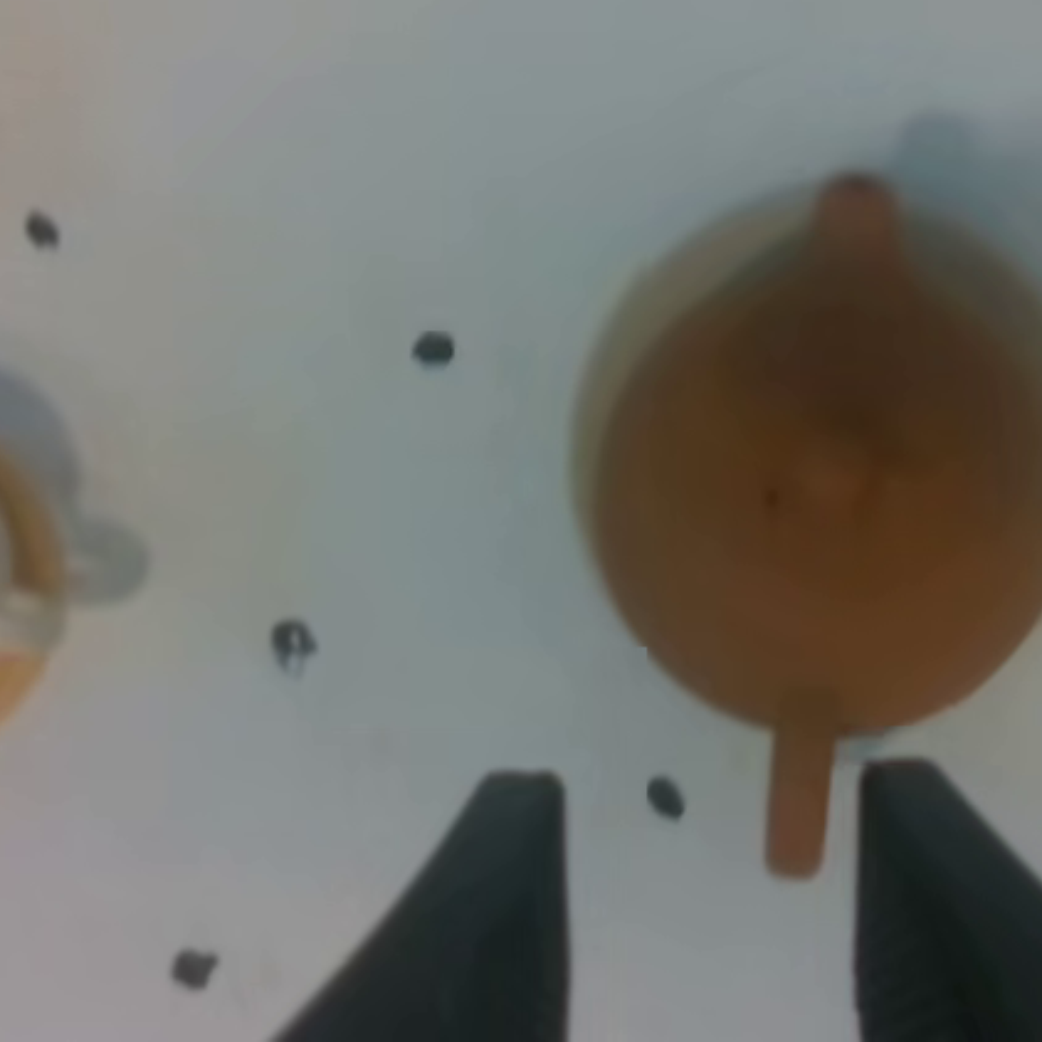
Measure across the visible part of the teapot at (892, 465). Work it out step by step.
Actual size ≈ 8.5 cm
Endpoints: (666, 667), (1018, 353)
Size in the image = √((1018 - 666)² + (667 - 353)²) = 472 px
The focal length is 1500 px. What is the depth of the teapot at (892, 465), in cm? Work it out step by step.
Depth = focal length × actual size / size in the image = 1500 × 8.5 / 472 = 27.0 cm
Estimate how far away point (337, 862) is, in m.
0.327
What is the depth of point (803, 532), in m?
0.250
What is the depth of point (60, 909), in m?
0.332
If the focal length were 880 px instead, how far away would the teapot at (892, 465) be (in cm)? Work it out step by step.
Depth = focal length × actual size / size in the image = 880 × 8.5 / 472 = 15.8 cm
